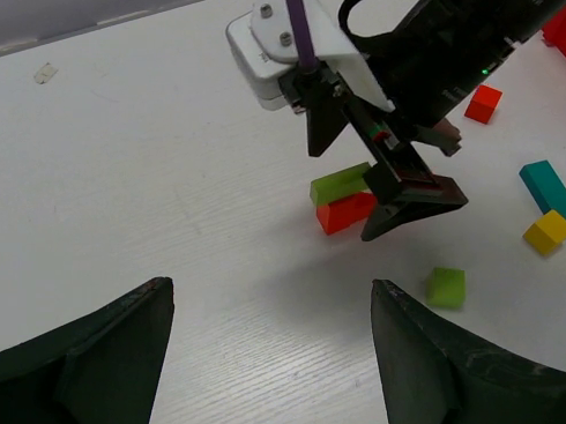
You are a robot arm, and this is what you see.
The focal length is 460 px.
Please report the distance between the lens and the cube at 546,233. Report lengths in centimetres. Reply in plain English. Approximately 38.7 centimeters.
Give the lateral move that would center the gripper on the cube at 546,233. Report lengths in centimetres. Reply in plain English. It's 22.9 centimeters right.
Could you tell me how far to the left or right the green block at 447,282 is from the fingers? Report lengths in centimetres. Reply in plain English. It's 13.5 centimeters right.
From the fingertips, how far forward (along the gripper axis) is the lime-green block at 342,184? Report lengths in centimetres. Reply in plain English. About 17.6 centimeters.
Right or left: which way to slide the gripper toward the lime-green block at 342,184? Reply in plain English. right
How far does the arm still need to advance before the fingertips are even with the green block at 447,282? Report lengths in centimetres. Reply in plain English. Roughly 12.3 centimeters.
